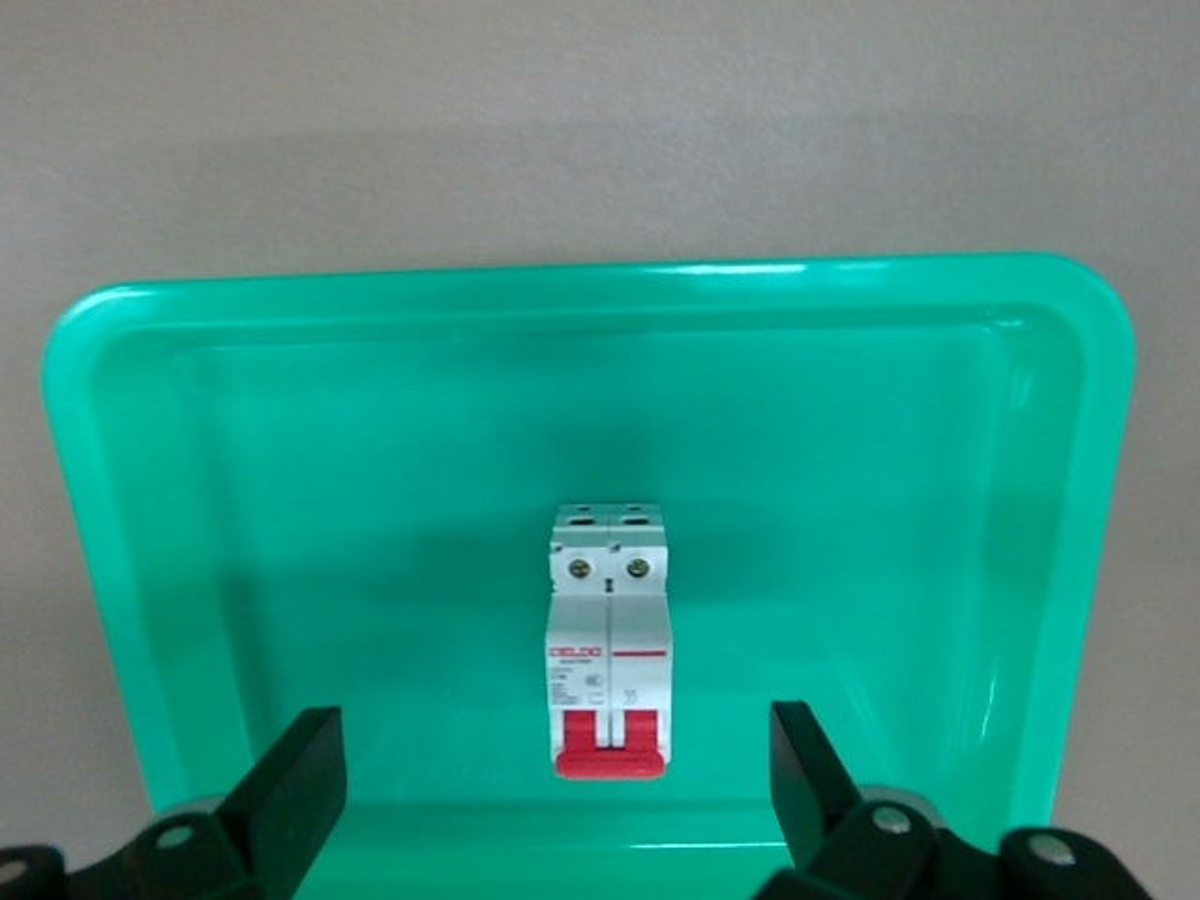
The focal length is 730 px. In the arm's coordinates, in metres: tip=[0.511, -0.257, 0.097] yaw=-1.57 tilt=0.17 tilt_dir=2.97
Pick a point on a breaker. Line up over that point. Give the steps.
Breaker: at (610, 623)
Spot straight below the gripper: (569, 616)
Error right in the picture ≈ 0.012 m
Error up in the picture ≈ -0.002 m
Picture right, in the arm's axes = (cos(yaw), sin(yaw)) = (cos(-1.57), sin(-1.57)) = (0.001, -1.000)
Picture up, in the arm's axes = (-sin(yaw), cos(yaw)) = (1.000, 0.001)
Move = error right × picture right + error up × picture up = 0.012 × (0.001, -1.000) + (-0.002) × (1.000, 0.001) = (-0.002, -0.012) m
Target = tip + move = (0.511, -0.257) + (-0.002, -0.012) = (0.509, -0.269) m
Distance to move = √((-0.002)² + (-0.012)²) = 0.012 m
Lined up before the move (within 0.02 m)? 0.012 < 0.02, so yes
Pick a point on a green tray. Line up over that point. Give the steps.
Green tray: at (323, 467)
Spot straight below the gripper: (569, 616)
Error right in the picture ≈ -0.090 m
Error up in the picture ≈ 0.027 m
Picture right, in the arm's axes = (cos(yaw), sin(yaw)) = (cos(-1.57), sin(-1.57)) = (0.001, -1.000)
Picture up, in the arm's axes = (-sin(yaw), cos(yaw)) = (1.000, 0.001)
Move = error right × picture right + error up × picture up = -0.090 × (0.001, -1.000) + 0.027 × (1.000, 0.001) = (0.027, 0.090) m
Target = tip + move = (0.511, -0.257) + (0.027, 0.090) = (0.538, -0.167) m
Distance to move = √(0.027² + 0.090²) = 0.094 m
Lined up before the move (within 0.02 m)? 0.094 ≥ 0.02, so no
